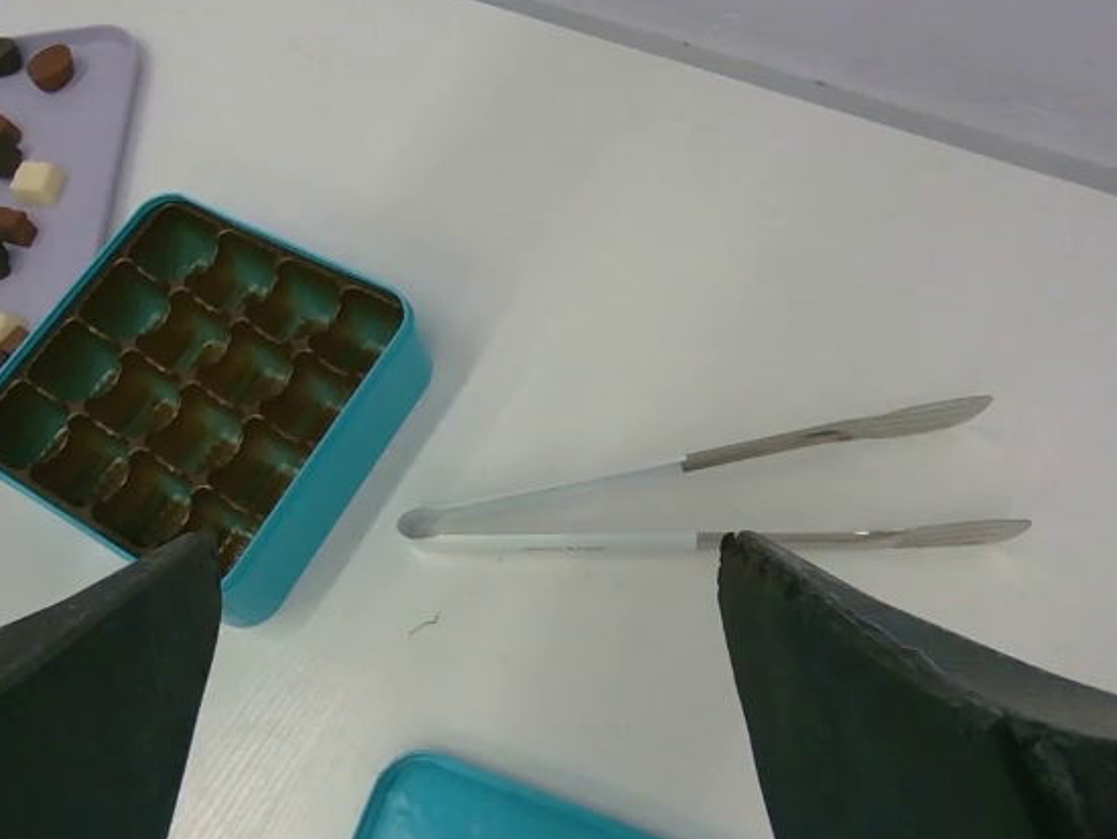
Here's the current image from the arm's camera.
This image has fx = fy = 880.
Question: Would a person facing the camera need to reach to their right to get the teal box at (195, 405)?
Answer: yes

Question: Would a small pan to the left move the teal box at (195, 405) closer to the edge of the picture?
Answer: no

